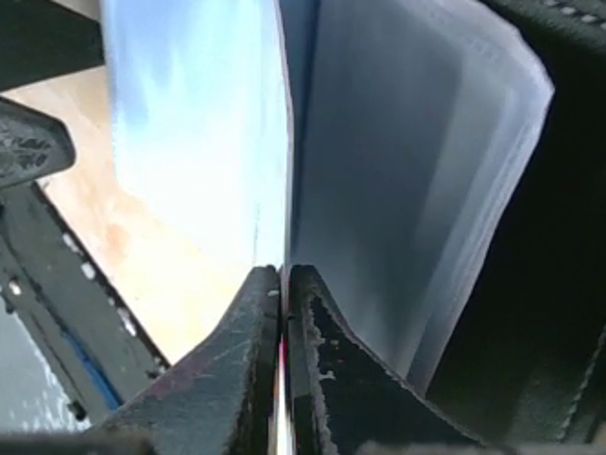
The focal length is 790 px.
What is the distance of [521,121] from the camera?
0.108 m

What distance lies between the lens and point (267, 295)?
125mm

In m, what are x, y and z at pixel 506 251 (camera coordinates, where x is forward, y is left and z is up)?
(0.120, -0.031, -0.003)

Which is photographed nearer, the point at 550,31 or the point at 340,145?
the point at 550,31

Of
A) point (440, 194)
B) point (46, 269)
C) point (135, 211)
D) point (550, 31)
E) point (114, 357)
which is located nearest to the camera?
point (550, 31)

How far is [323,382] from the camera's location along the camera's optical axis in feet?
0.298

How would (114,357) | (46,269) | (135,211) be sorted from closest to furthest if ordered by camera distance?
(135,211) < (114,357) < (46,269)

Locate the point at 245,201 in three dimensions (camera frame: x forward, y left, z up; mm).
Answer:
(178, 13, 6)

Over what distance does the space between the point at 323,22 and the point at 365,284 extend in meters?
0.049

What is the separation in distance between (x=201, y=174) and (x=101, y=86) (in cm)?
8.1

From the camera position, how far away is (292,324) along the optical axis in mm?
115

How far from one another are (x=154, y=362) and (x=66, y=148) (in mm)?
132

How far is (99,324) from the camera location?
33.9 cm

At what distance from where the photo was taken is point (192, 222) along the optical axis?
0.200 meters

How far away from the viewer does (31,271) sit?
1.277 feet

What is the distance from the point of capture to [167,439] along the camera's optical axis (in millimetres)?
74

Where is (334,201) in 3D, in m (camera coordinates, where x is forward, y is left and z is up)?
(0.151, -0.006, 0.005)

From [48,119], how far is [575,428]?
0.130m

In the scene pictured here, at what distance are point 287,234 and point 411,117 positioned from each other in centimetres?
4.2

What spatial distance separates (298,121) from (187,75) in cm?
3.5

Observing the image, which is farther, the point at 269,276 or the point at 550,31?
the point at 269,276

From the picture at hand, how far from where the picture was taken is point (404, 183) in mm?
134
